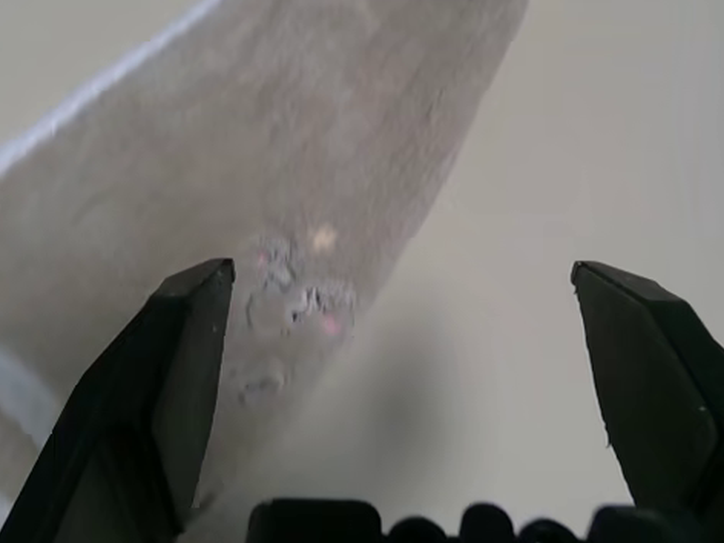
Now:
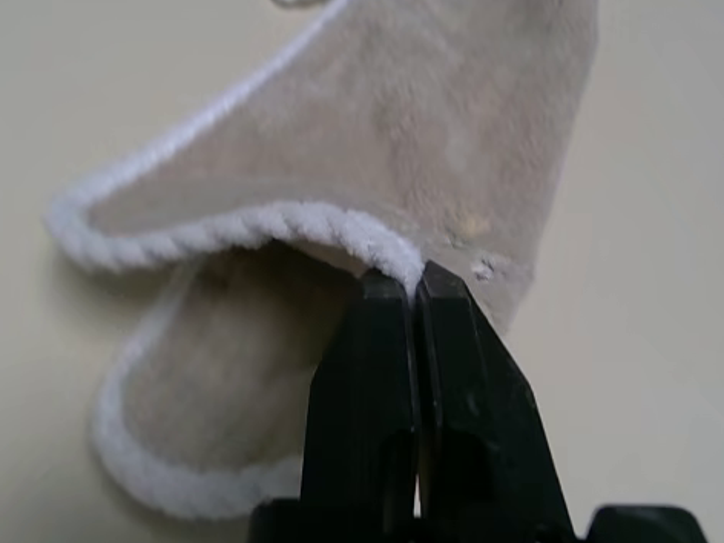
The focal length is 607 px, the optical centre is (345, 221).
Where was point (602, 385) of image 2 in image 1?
[564, 452]
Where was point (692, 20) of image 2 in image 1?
out of view
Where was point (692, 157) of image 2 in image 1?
[664, 175]
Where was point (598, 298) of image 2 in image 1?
[564, 354]
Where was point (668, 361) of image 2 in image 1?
hidden
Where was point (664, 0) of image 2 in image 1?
out of view
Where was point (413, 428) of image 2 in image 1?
on the gripper
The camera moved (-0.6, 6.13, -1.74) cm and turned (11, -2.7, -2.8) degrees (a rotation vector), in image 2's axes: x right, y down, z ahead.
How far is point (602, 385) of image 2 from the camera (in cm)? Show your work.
In image 1: (564, 452)
Lens distortion: small
With the camera's turn undone = (564, 452) rotated by (-11, 2.7, 2.8) degrees = (606, 617)
Shift in y = 617 - 385 = 232 px
Pixels from centre = 617 - 221 = 396 px
Depth = (focal length * move down - pixels from centre * move ahead) / shift = (607 * 6.13 - 396 * (-1.74)) / 232 = (3720.91 - (-689.04)) / 232 = 4409.95 / 232 = 19.0 cm
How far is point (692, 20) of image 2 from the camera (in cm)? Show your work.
In image 1: out of view, so can't triangulate
Estimated depth ≈ 31.4 cm
